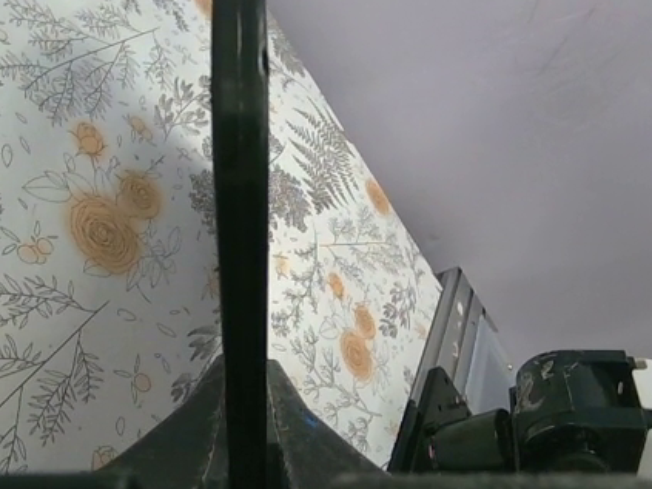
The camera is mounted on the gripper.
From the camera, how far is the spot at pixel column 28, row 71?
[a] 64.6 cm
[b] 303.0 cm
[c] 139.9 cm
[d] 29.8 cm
[d] 29.8 cm
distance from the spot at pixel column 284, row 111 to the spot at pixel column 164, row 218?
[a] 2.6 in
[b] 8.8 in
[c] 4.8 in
[b] 8.8 in
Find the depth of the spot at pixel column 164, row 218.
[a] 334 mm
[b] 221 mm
[a] 334 mm
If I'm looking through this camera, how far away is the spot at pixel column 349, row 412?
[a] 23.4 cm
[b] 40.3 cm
[b] 40.3 cm
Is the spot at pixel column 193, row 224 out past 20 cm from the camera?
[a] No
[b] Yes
[b] Yes
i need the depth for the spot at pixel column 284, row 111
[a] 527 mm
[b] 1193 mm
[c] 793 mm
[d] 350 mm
[a] 527 mm
